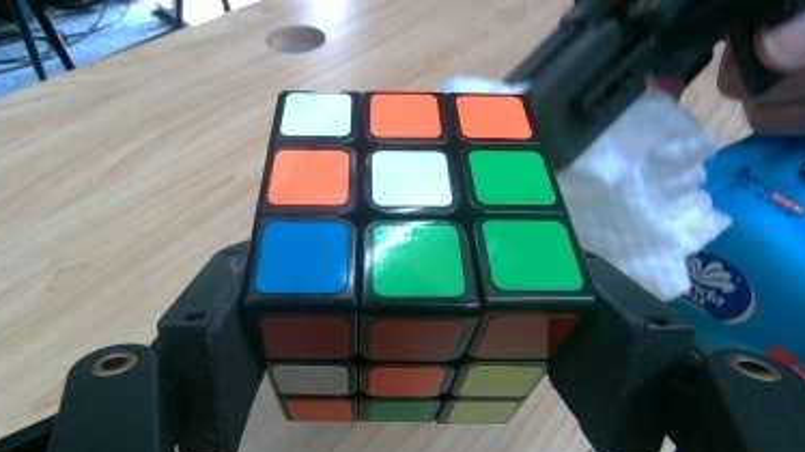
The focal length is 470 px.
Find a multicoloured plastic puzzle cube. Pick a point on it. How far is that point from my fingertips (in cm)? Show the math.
Where the fingertips would meet: at (399, 290), depth: about 11.4 cm
Multicoloured plastic puzzle cube: at (418, 295), depth: about 6.5 cm
Ahead = object depth - fingertip depth = 6.5 - 11.4 = -4.9 cm
Right of the fingertips: about -0.1 cm
Down from the fingertips: about -0.2 cm
Total distance = sqrt(ahead^2 + right^2 + down^2) = sqrt((-4.9)^2 + (-0.1)^2 + (-0.2)^2) = 4.9 cm
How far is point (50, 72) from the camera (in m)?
1.400
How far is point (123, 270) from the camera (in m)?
0.233
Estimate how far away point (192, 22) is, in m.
1.614
